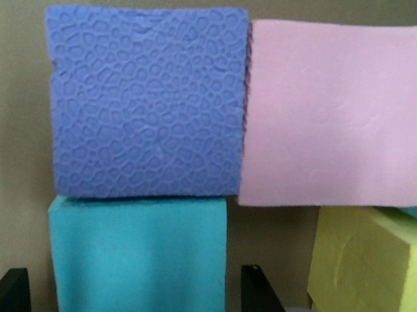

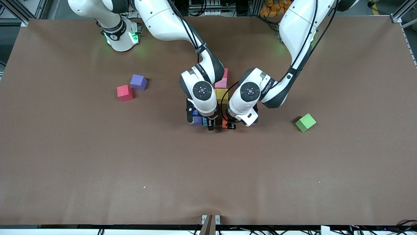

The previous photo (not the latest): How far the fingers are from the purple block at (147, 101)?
90 millimetres

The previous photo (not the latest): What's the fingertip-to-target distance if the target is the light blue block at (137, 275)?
42 millimetres

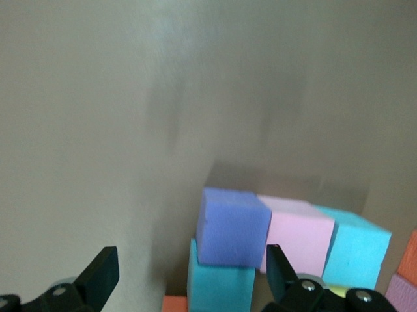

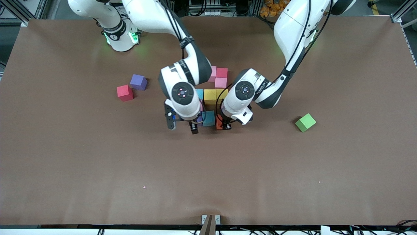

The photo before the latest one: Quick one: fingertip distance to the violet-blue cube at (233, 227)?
72 millimetres

